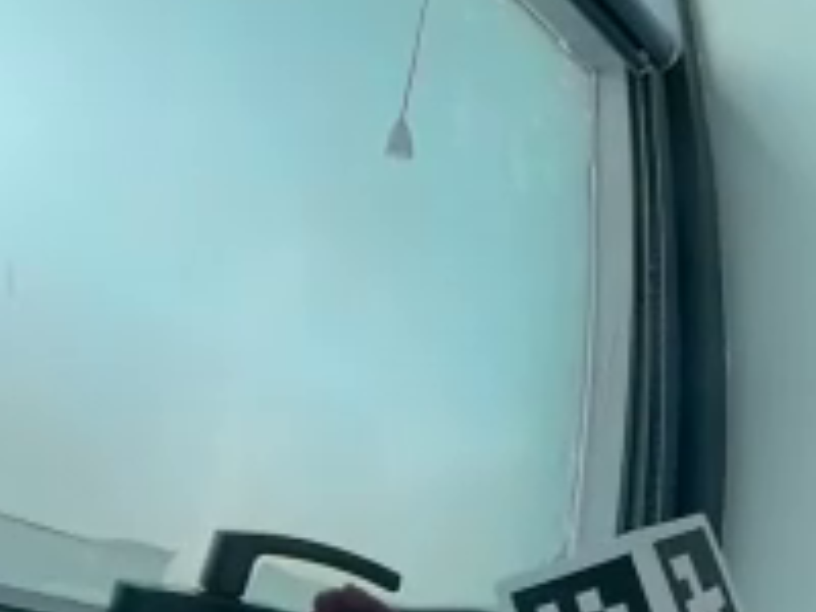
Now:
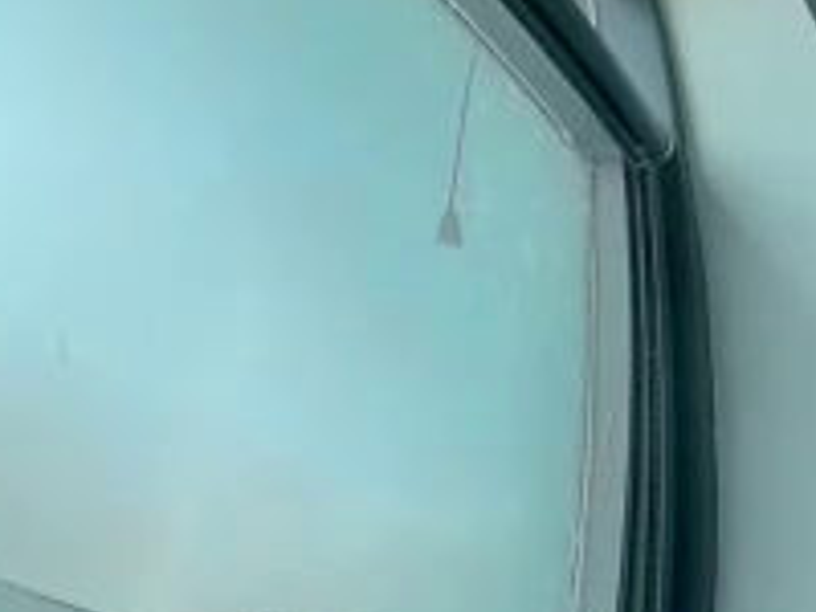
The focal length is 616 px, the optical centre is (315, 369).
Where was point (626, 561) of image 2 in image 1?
[627, 480]
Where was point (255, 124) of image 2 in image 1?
[205, 54]
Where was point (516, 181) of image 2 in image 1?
[504, 94]
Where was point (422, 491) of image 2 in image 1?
[397, 410]
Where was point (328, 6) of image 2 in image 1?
out of view
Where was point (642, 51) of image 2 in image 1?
out of view
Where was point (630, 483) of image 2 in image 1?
[632, 401]
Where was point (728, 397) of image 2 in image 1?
[738, 310]
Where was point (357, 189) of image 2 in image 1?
[319, 110]
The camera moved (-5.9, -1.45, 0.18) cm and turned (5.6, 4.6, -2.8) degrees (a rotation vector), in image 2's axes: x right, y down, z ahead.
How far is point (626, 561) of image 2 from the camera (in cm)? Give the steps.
Match in image 1: (627, 480)
Lens distortion: too large to triangulate
Depth ≈ 56.3 cm
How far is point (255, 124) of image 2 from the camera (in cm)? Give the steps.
Match in image 1: (205, 54)
Lens distortion: too large to triangulate
Depth ≈ 42.6 cm
